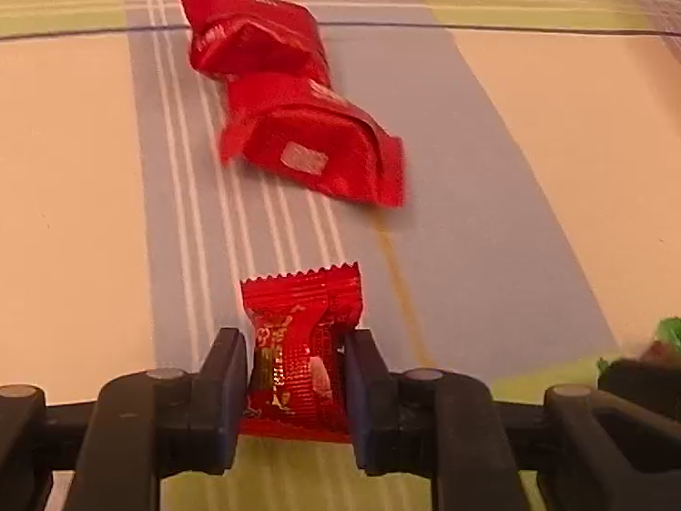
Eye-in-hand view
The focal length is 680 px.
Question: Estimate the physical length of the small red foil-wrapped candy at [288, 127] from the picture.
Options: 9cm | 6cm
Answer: 6cm

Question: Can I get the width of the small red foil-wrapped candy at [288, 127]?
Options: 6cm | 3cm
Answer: 3cm

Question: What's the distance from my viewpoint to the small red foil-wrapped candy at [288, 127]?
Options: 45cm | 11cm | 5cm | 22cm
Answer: 22cm

